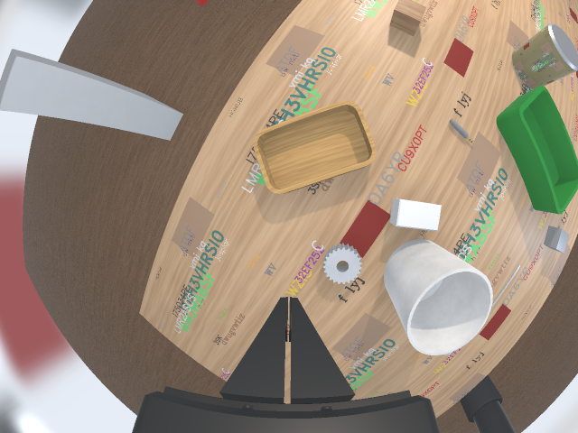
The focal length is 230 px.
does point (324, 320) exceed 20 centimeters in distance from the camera yes
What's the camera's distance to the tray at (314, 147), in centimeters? 26.4 centimeters
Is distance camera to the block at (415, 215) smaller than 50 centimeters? yes
